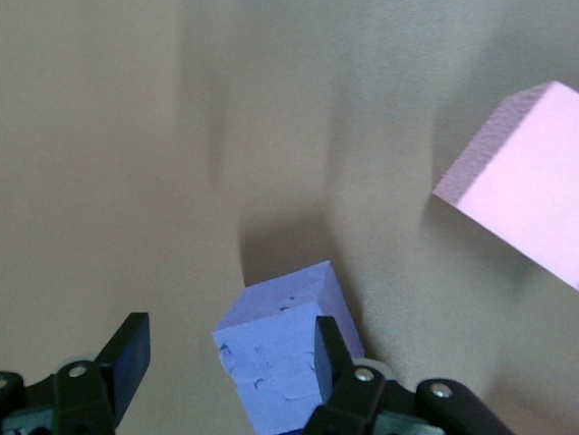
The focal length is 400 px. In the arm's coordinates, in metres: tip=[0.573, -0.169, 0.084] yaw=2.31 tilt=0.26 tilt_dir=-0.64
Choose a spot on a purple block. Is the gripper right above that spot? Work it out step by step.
Purple block: at (264, 337)
Spot straight below the gripper: (259, 299)
Gap right in the image ≈ 0.007 m
Gap up in the image ≈ -0.012 m
Image right, in the arm's axes = (cos(yaw), sin(yaw)) = (cos(2.31), sin(2.31)) = (-0.674, 0.739)
Image up, in the arm's axes = (-sin(yaw), cos(yaw)) = (-0.739, -0.674)
Move = gap right * image right + gap up * image up = 0.007 * (-0.674, 0.739) + (-0.012) * (-0.739, -0.674) = (0.004, 0.013) m
Goal = tip + move = (0.573, -0.169) + (0.004, 0.013) = (0.577, -0.156) m
Distance to move = sqrt(0.004^2 + 0.013^2) = 0.014 m
Lined up (within 0.02 m)? 0.014 < 0.02, so yes
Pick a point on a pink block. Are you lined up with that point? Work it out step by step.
Pink block: at (514, 179)
Spot straight below the gripper: (259, 299)
Gap right in the image ≈ 0.110 m
Gap up in the image ≈ 0.066 m
Image right, in the arm's axes = (cos(yaw), sin(yaw)) = (cos(2.31), sin(2.31)) = (-0.674, 0.739)
Image up, in the arm's axes = (-sin(yaw), cos(yaw)) = (-0.739, -0.674)
Move = gap right * image right + gap up * image up = 0.110 * (-0.674, 0.739) + 0.066 * (-0.739, -0.674) = (-0.123, 0.037) m
Goal = tip + move = (0.573, -0.169) + (-0.123, 0.037) = (0.450, -0.132) m
Distance to move = sqrt((-0.123)^2 + 0.037^2) = 0.128 m
Lined up (within 0.02 m)? 0.128 >= 0.02, so no
